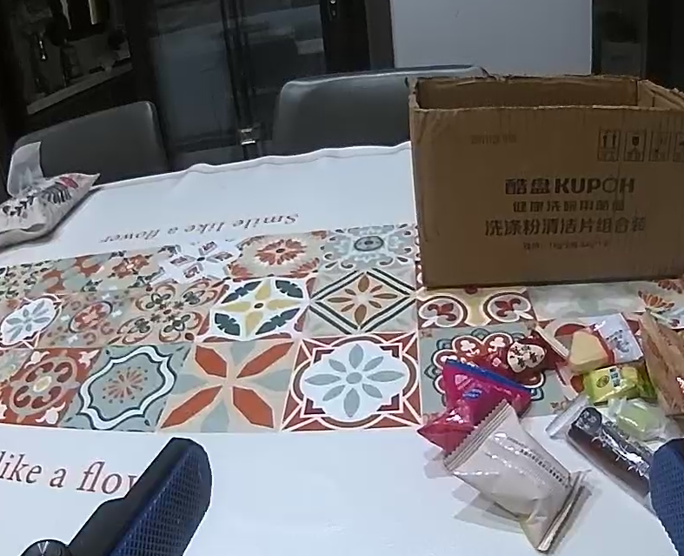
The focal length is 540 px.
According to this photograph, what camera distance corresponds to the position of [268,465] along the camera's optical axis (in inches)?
11.97

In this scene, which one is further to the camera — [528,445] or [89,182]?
[89,182]

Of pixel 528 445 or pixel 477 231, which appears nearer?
pixel 528 445

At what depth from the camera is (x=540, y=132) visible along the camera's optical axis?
35.3 centimetres

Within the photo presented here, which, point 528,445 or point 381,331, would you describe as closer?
point 528,445

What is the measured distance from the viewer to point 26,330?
49.0 centimetres

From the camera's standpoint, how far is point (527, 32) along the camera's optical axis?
1.37 meters

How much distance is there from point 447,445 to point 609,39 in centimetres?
373.5

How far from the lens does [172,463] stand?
3.75 inches

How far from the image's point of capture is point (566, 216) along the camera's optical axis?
1.258 feet

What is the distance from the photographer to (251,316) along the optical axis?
0.45 meters

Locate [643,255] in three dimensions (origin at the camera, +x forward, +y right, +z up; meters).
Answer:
(0.390, 0.247, 0.020)

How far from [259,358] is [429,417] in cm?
14.1

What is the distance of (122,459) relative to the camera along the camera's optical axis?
1.056 feet

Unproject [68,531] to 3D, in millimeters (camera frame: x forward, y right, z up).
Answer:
(273, -175, -151)

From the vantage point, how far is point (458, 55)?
56.21 inches

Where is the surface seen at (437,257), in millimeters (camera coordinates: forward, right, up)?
(420, 76, 16)

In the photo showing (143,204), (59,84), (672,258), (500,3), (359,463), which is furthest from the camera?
(59,84)

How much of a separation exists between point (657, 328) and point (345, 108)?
68.3 centimetres

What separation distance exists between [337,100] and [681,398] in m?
0.74

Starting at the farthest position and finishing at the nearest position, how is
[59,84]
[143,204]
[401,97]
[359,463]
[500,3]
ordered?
1. [59,84]
2. [500,3]
3. [401,97]
4. [143,204]
5. [359,463]

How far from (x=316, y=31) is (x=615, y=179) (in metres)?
1.39

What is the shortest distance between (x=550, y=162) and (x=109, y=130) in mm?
877
